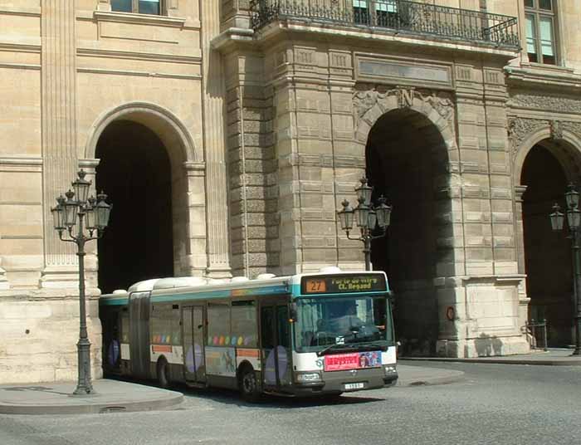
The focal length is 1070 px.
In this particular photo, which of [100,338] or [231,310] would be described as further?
[100,338]

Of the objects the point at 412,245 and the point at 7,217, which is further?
the point at 412,245

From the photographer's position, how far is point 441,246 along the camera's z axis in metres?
29.6

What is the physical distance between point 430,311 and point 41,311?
1107cm

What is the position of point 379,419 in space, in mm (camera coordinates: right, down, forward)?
(1327, 2932, 15961)

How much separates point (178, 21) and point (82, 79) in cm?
307

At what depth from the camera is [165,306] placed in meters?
23.5

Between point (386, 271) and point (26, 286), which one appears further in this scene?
point (386, 271)

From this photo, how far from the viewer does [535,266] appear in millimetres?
37406

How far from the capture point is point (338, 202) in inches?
1061

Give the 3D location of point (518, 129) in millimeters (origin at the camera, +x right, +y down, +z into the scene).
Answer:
(7046, -2862, 33188)

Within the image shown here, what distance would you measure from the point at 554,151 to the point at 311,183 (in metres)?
11.7

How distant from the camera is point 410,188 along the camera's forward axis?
31156mm

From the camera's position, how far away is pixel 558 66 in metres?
34.1

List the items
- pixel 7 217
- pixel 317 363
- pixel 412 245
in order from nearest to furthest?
pixel 317 363 < pixel 7 217 < pixel 412 245

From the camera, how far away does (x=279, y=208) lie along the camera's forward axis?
27.0 meters

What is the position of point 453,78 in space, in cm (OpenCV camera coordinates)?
(450, -397, 2958)

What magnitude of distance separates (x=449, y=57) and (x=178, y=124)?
7.79 meters

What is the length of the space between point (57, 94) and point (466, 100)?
11.2 meters

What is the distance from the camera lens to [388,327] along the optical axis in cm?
1944

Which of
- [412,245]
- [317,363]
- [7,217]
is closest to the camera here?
[317,363]

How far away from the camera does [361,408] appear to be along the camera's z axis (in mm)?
17781

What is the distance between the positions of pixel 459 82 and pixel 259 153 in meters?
6.24
